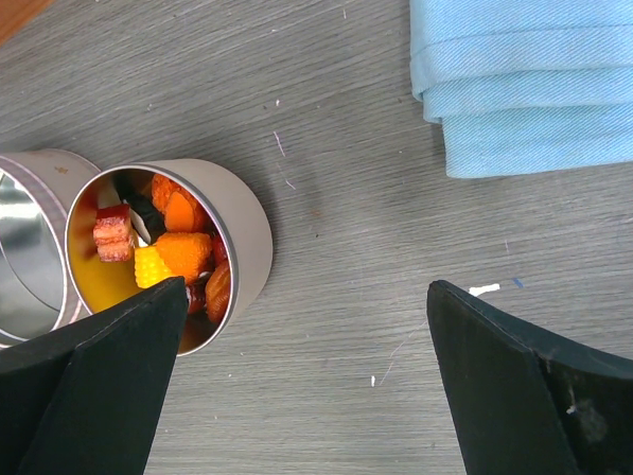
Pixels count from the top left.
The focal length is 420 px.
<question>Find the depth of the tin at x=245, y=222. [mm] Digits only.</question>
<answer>234</answer>
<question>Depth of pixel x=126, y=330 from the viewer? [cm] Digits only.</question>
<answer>10.2</answer>
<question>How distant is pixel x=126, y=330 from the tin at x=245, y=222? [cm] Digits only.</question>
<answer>13.6</answer>
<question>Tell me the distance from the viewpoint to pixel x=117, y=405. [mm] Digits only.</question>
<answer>98</answer>
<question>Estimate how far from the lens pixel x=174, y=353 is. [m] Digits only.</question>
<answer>0.137</answer>
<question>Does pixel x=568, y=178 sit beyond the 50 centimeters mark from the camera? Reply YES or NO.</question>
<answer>NO</answer>
